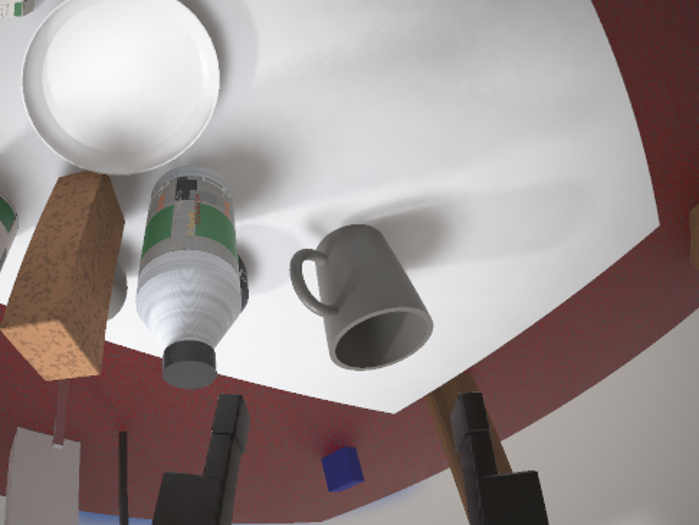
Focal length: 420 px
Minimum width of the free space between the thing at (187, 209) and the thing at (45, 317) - 2.6 cm
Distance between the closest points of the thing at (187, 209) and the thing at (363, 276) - 4.8 cm
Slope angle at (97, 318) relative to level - 90 deg
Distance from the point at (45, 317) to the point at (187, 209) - 11.4 cm
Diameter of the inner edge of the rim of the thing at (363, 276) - 7.8 cm
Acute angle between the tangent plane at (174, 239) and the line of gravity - 0 deg
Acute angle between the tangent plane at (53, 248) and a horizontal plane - 90 deg
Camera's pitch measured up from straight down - 48 deg
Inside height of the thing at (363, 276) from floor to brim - 9.8 cm
